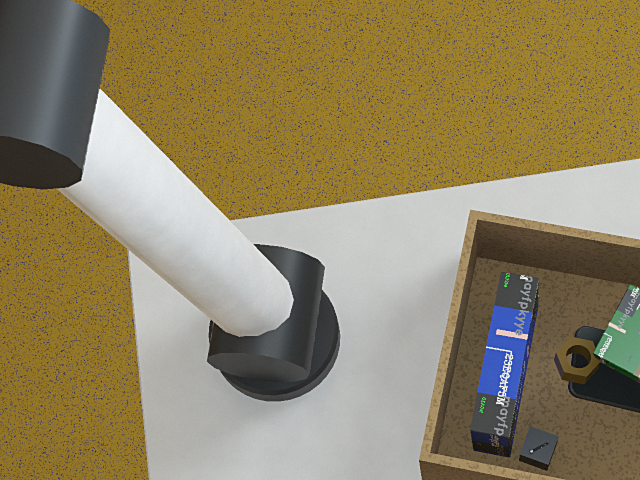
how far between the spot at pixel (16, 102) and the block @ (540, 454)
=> 0.74 m
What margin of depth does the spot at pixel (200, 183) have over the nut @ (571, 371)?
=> 1.02 m
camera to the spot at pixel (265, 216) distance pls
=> 1.84 m
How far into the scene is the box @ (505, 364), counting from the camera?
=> 1.66 m
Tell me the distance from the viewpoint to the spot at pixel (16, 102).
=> 1.17 m
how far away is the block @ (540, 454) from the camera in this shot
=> 1.69 m
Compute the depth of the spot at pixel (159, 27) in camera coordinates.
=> 2.76 m
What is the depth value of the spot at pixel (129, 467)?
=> 2.52 m
